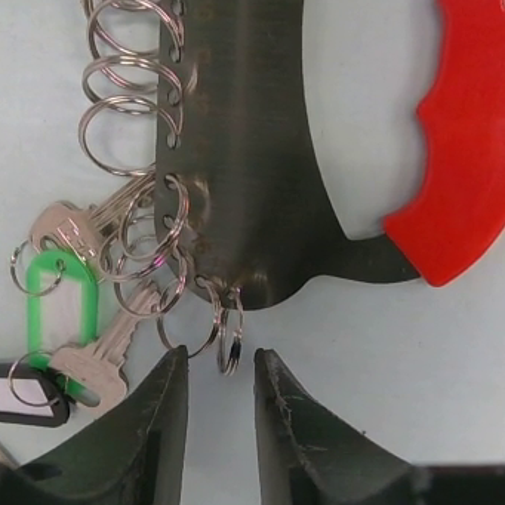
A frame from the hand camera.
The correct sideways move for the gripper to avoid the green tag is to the right.
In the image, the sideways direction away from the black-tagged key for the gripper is right.
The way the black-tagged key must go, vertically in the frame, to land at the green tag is up.
